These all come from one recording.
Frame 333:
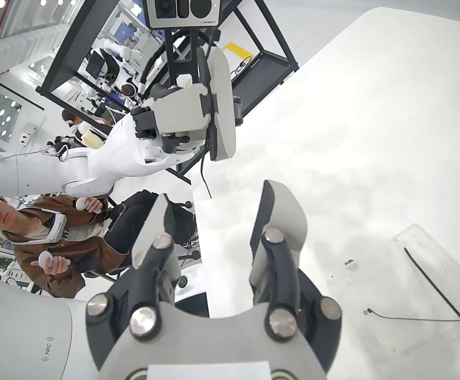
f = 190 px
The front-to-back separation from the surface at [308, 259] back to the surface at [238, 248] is 8.0 centimeters.
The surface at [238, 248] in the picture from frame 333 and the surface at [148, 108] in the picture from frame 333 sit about 28.0 centimeters from each other.
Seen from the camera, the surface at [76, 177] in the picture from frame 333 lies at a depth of 35.8 centimeters.
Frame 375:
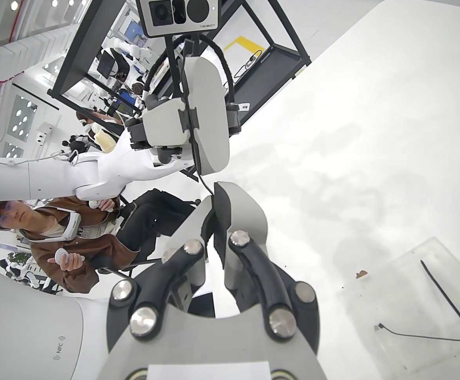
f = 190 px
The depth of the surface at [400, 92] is 27.2 centimeters.
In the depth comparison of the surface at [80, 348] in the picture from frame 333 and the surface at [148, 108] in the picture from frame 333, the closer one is the surface at [148, 108] in the picture from frame 333.
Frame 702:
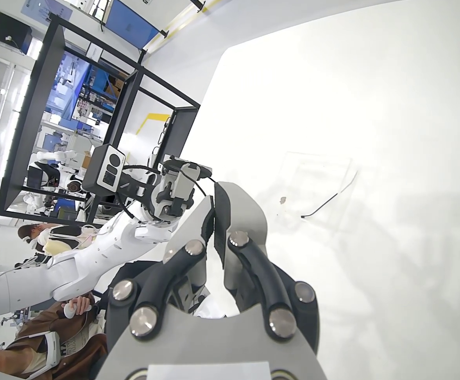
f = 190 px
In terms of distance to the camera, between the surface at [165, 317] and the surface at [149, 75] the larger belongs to the surface at [149, 75].
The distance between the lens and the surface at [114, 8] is 365.2 centimeters.
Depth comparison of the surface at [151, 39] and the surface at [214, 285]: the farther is the surface at [151, 39].
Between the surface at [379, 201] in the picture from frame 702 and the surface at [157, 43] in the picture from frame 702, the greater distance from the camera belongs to the surface at [157, 43] in the picture from frame 702.
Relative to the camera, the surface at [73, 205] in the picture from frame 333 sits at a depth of 85.1 centimeters.
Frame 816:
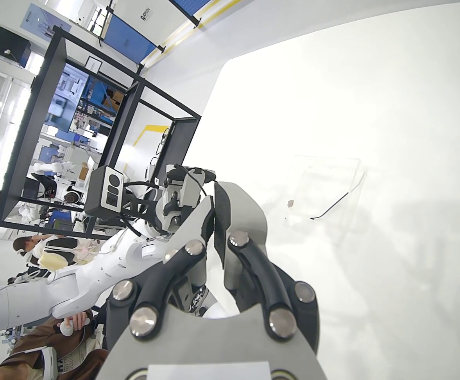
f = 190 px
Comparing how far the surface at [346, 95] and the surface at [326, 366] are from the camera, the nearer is the surface at [326, 366].
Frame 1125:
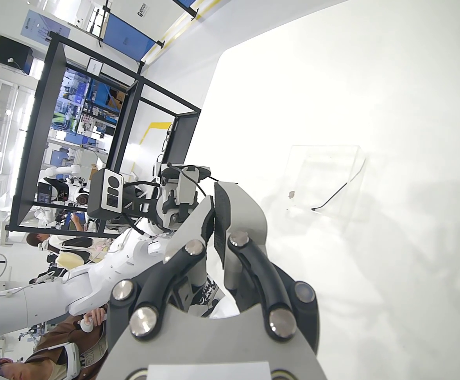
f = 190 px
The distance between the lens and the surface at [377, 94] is 25.7 centimeters.
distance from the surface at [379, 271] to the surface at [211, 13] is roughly 386.5 centimeters
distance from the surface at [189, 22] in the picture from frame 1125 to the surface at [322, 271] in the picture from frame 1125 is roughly 473.1 centimeters
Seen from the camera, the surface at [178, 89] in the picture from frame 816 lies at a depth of 295.3 centimeters.
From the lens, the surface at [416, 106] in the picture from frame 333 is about 25.7 centimeters away.
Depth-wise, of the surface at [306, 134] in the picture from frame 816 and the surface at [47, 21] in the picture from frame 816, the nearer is the surface at [306, 134] in the picture from frame 816.
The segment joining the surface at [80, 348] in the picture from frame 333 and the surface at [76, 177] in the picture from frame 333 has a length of 31.8 centimeters.
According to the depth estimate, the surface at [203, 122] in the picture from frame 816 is 62.3 centimeters from the camera.
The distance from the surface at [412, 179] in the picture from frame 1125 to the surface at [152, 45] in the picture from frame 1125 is 582.1 centimeters.
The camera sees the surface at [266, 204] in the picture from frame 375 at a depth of 35.1 centimeters.
